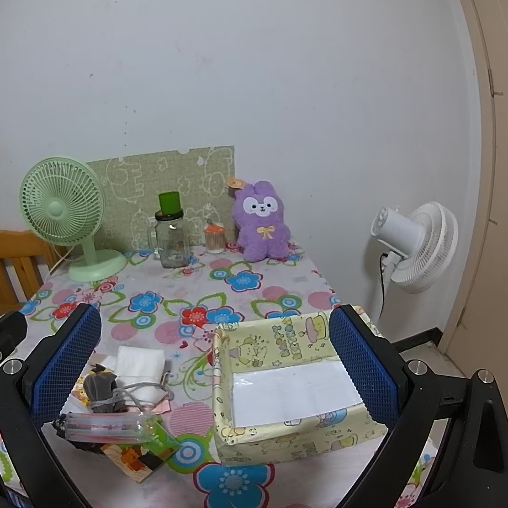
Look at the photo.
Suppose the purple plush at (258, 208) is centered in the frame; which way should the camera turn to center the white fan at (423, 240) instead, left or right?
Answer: right
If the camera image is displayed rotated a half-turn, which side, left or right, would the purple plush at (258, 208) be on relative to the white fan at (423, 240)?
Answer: right
